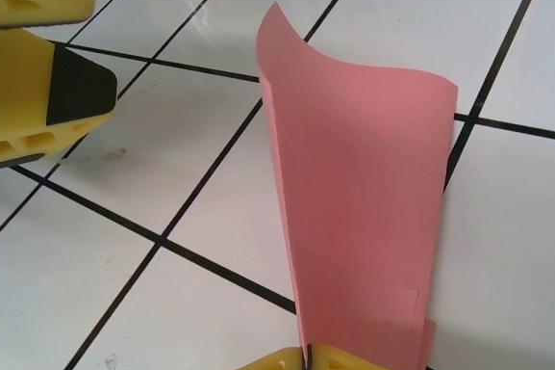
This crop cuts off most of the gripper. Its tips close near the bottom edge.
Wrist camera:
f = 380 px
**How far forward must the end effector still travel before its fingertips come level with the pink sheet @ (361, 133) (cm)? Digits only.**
9

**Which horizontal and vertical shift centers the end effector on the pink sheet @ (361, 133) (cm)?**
right: 2, then up: 4

